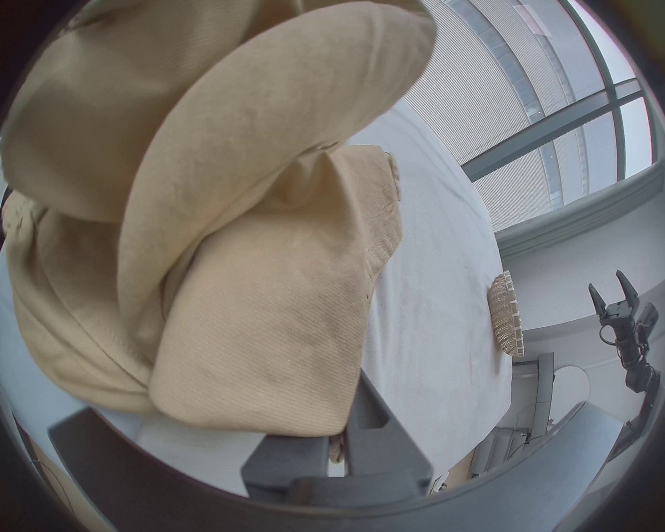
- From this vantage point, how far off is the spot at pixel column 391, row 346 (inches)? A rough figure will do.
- approx. 7 inches
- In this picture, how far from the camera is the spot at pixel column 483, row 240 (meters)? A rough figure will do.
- approx. 0.61 meters
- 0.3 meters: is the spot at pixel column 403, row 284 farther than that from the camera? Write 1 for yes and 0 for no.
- 0
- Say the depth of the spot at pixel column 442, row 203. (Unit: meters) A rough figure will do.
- approx. 0.38 meters
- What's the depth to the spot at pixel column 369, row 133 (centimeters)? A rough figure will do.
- approx. 28 centimeters
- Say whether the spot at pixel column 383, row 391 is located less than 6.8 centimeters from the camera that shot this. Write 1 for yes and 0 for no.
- 0
